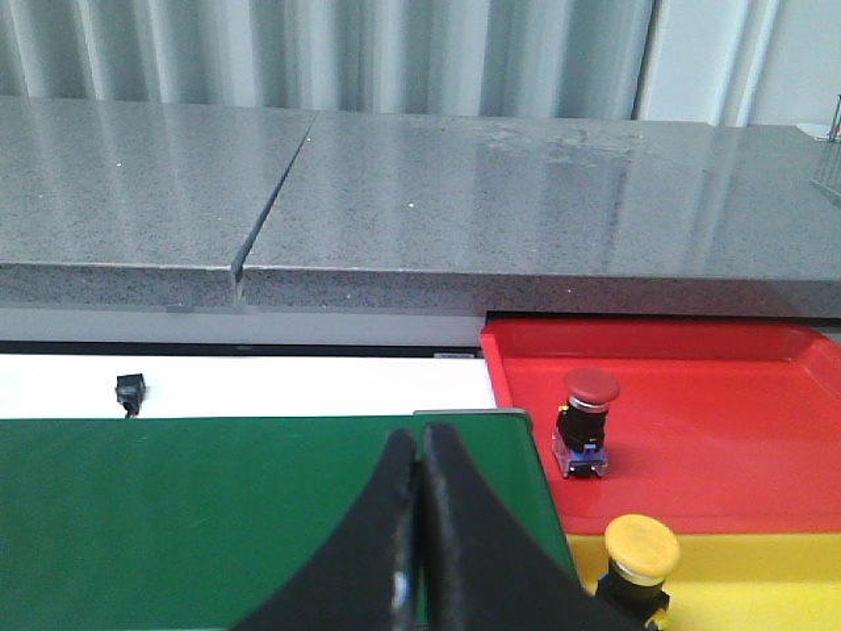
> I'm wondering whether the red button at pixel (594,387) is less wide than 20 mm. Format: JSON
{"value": false}
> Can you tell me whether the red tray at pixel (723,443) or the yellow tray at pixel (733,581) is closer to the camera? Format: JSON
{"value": "yellow tray"}
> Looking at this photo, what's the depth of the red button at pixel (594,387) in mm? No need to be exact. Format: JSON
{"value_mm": 453}
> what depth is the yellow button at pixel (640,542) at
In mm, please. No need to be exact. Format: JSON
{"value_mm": 336}
